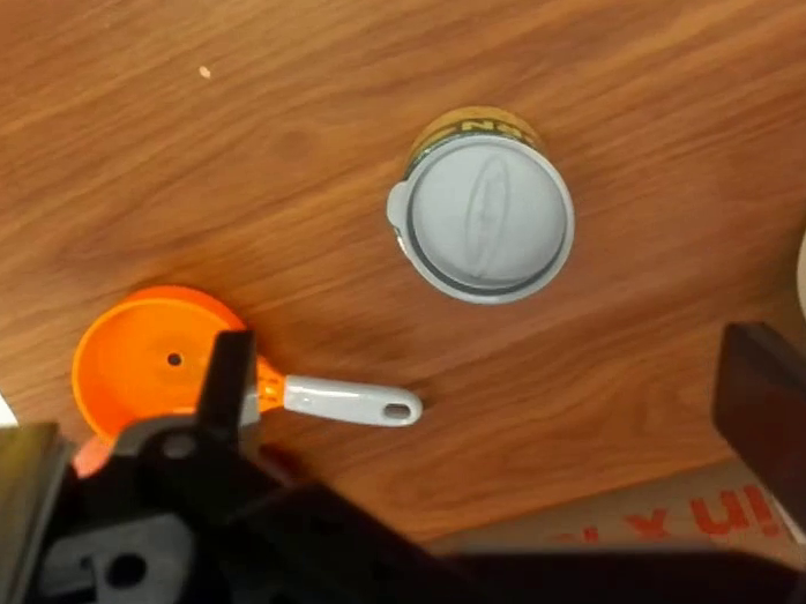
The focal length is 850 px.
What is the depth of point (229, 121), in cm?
38.2
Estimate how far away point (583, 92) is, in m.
0.352
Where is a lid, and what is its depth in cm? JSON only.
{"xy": [480, 215], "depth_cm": 31.8}
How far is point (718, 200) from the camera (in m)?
0.357
